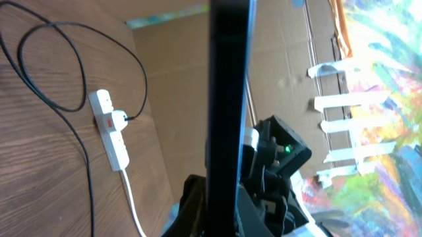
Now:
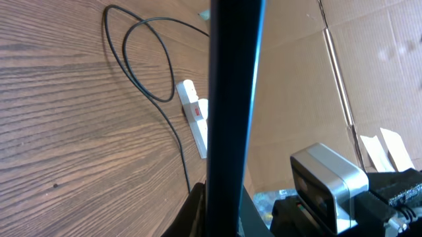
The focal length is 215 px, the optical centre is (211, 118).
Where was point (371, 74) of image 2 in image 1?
[273, 97]
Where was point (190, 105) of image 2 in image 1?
[102, 116]
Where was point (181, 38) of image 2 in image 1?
[100, 45]
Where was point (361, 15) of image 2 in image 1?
[267, 49]
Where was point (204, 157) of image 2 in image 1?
[116, 169]
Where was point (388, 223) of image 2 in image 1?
moved
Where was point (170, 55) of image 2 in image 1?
[84, 62]
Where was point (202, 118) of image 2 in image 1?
[114, 129]
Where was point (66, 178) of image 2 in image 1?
out of view
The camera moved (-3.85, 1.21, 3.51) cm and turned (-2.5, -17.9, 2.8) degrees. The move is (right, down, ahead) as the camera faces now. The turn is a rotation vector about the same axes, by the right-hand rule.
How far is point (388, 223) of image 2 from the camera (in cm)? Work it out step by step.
Match in image 1: it moved, so can't triangulate
Depth ≈ 11.7 cm
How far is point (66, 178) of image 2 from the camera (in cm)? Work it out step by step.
Match in image 1: out of view, so can't triangulate
Depth ≈ 23.8 cm
